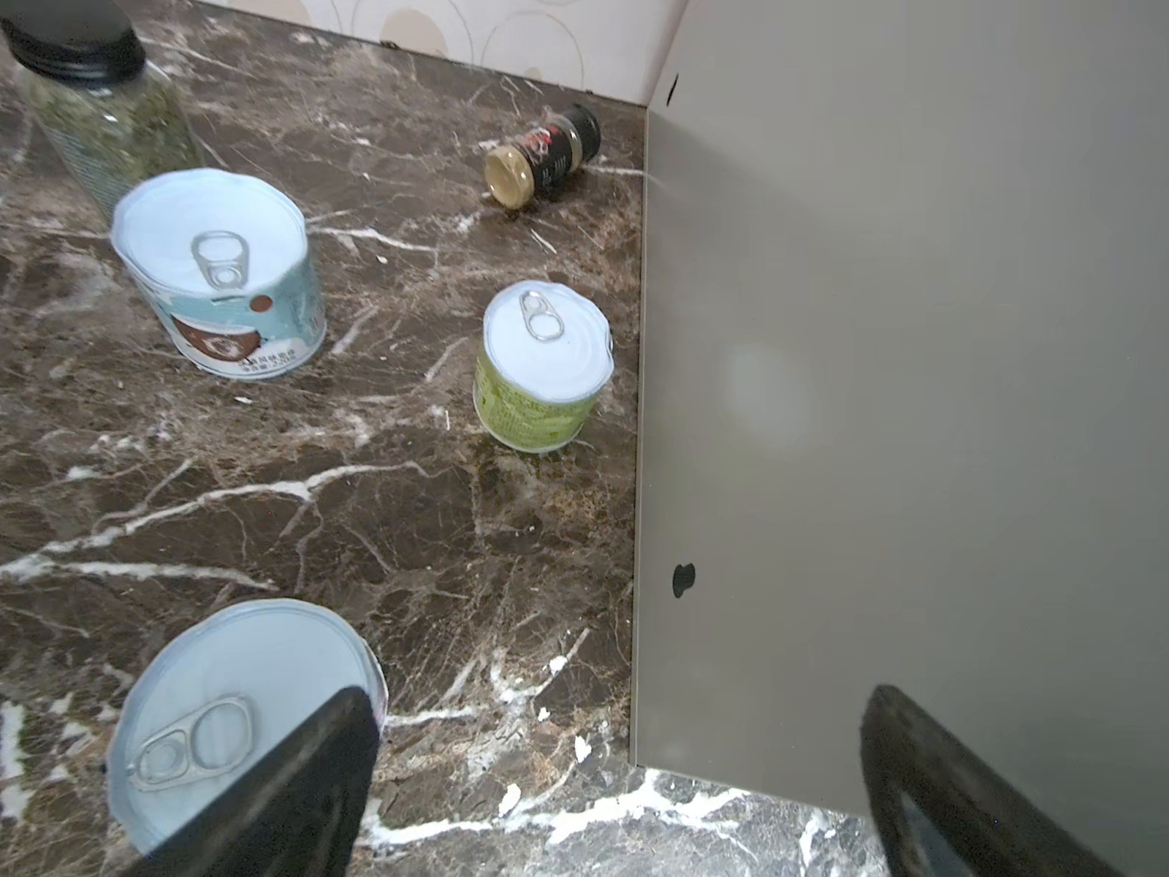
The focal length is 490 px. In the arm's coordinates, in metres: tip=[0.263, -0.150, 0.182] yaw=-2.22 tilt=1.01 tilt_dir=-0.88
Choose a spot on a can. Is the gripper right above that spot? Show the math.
Can: at (210, 706)
Spot straight below the gripper: (487, 729)
Offset right in the image ≈ -0.099 m
Offset up in the image ≈ 0.008 m
Image right, in the arm's axes = (cos(yaw), sin(yaw)) = (cos(-2.22), sin(-2.22)) = (-0.605, -0.797)
Image up, in the arm's axes = (-sin(yaw), cos(yaw)) = (0.797, -0.605)
Move = offset right × image right + offset up × image up = -0.099 × (-0.605, -0.797) + 0.008 × (0.797, -0.605) = (0.066, 0.074) m
Goal = tip + move = (0.263, -0.150) + (0.066, 0.074) = (0.329, -0.076) m
Length of the move = √(0.066² + 0.074²) = 0.099 m
Lined up (within 0.02 m)? 0.099 ≥ 0.02, so no
